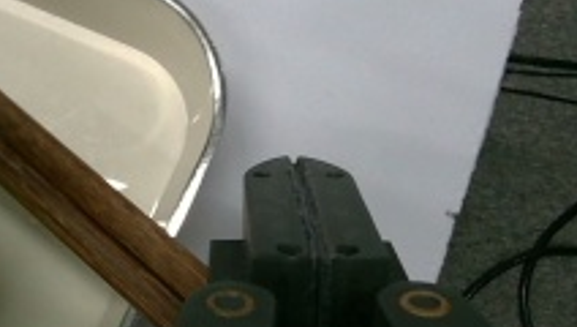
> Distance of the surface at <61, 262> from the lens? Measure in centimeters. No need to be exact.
Estimated at 12 cm.
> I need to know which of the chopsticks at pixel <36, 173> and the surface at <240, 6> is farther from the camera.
Farther: the surface at <240, 6>
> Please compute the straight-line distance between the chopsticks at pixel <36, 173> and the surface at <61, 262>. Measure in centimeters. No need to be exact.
Estimated: 4 cm.
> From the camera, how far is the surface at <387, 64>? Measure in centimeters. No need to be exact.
The surface at <387, 64> sits about 14 cm away.
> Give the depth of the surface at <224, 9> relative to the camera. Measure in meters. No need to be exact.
Roughly 0.14 m.
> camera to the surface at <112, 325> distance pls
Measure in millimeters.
The camera is 118 mm from the surface at <112, 325>.
